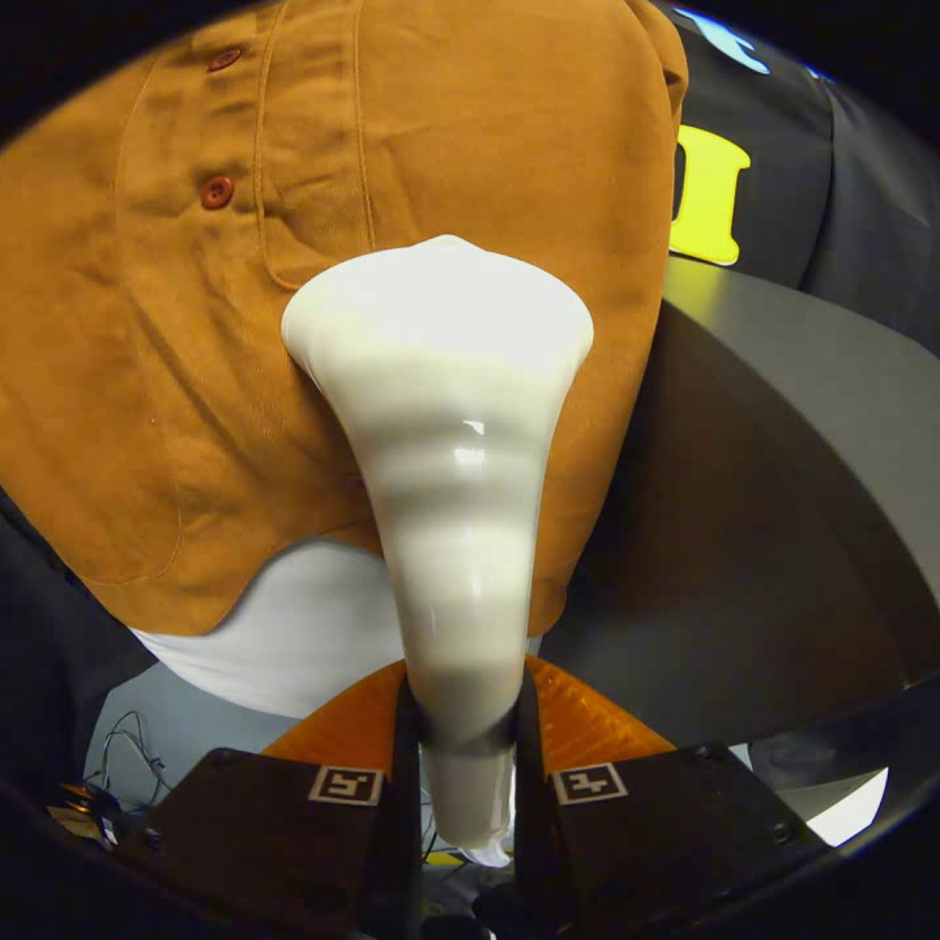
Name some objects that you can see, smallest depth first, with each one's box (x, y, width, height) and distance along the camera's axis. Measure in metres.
yellow plastic object: [262, 661, 144, 117]; 0.092 m
yellow plastic object: [527, 657, 148, 117]; 0.093 m

